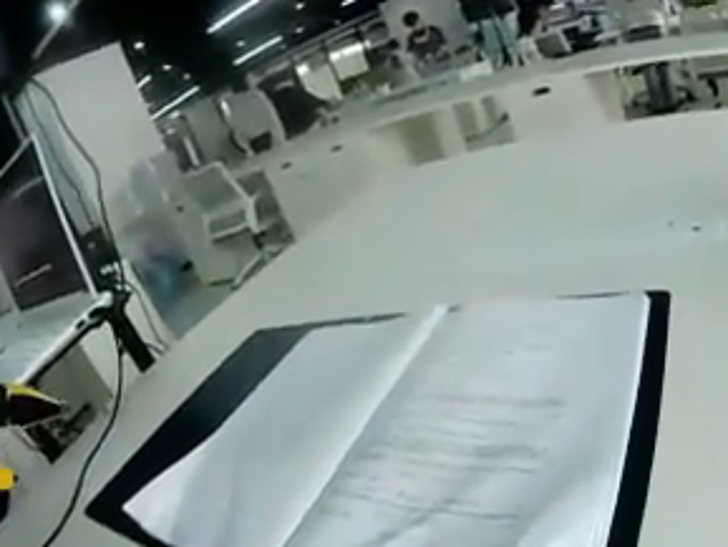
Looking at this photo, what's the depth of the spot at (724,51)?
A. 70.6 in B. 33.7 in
A
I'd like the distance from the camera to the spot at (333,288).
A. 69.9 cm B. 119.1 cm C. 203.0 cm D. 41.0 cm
A
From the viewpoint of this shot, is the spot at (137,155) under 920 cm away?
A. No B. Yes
B
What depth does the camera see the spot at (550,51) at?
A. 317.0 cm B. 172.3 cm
A
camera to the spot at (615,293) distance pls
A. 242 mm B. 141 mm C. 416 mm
C
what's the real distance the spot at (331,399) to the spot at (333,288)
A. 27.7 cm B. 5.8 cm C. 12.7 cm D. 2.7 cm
A
